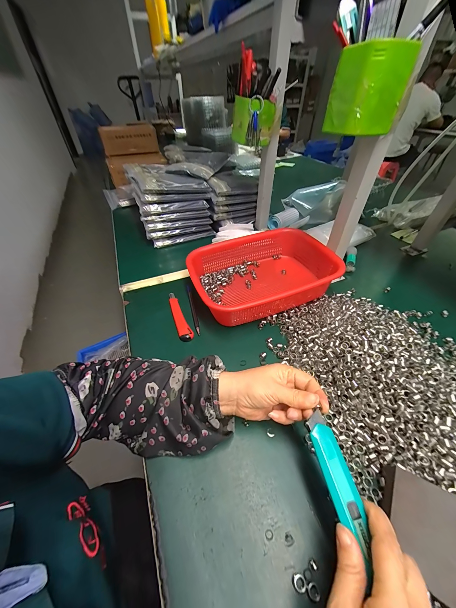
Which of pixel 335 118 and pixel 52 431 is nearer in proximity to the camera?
pixel 52 431

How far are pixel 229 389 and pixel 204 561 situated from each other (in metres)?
0.16

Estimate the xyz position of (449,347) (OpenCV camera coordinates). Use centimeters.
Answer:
(38.5, 7.6, 38.4)

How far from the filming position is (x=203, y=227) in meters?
0.67

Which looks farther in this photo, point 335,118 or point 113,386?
point 335,118

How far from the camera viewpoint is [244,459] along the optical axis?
0.27 meters

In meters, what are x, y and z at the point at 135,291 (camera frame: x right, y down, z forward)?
(-0.210, -0.027, 0.502)

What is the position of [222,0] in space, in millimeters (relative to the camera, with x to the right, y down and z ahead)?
(-17, -864, 629)

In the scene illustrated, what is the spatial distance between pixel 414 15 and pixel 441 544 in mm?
544

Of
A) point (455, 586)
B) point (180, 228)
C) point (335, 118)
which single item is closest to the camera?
point (455, 586)

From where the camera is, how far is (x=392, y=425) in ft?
0.89

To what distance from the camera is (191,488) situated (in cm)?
25.2

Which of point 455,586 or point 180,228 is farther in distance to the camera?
point 180,228

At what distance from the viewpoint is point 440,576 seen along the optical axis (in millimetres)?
183

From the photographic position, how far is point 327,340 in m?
0.36

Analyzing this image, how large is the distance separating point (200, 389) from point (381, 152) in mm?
433

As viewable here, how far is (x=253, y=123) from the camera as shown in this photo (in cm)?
48.0

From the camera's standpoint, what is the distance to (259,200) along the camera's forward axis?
2.247 feet

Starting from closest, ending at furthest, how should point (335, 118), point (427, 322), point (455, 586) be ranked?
point (455, 586), point (335, 118), point (427, 322)

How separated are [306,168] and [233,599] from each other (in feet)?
5.68

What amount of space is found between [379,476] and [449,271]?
58.9cm

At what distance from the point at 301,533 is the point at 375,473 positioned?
10.7 cm

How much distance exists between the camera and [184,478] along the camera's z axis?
25.9 cm
